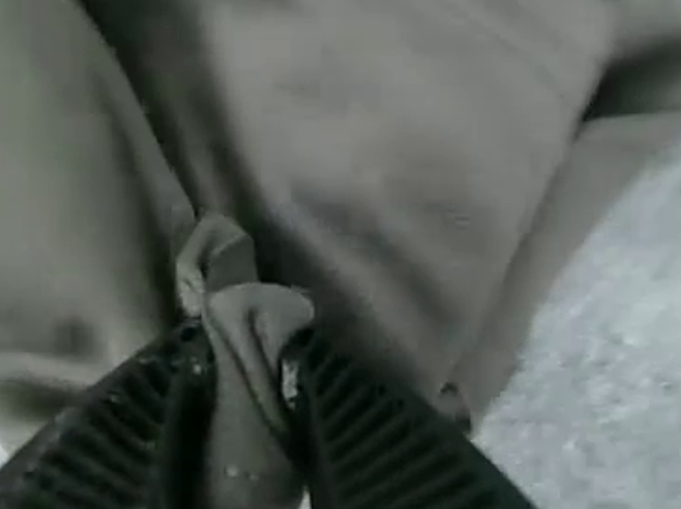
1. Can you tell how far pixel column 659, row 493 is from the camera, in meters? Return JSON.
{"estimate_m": 0.213}
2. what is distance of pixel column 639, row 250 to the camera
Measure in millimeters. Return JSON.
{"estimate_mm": 187}
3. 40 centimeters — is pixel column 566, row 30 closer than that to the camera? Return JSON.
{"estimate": true}
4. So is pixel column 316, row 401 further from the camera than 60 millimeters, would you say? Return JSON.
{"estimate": true}
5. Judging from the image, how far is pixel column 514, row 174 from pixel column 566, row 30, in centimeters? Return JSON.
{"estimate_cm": 2.7}
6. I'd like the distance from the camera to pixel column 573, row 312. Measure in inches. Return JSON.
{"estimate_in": 7.6}
